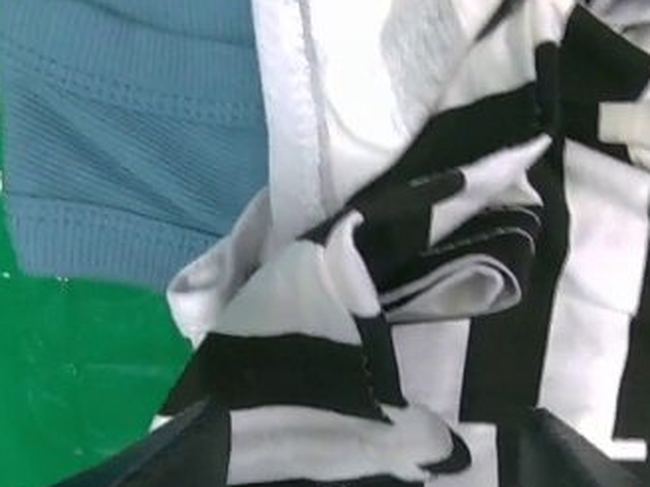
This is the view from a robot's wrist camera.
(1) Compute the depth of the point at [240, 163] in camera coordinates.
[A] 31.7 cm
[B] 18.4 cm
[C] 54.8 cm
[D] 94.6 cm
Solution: [B] 18.4 cm
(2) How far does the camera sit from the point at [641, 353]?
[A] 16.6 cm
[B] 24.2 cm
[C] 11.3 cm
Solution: [A] 16.6 cm
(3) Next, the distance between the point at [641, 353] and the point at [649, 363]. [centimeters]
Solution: 0.3 cm.
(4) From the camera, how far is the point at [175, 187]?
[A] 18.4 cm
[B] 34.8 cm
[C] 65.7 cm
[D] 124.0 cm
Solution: [A] 18.4 cm
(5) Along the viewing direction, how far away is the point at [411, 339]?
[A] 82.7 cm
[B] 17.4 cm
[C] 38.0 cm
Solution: [B] 17.4 cm
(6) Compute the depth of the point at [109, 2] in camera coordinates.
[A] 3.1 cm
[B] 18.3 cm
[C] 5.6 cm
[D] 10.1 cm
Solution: [B] 18.3 cm
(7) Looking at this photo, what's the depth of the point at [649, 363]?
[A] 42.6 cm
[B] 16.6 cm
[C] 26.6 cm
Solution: [B] 16.6 cm
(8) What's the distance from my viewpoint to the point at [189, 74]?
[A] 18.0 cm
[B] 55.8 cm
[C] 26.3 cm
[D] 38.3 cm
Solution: [A] 18.0 cm
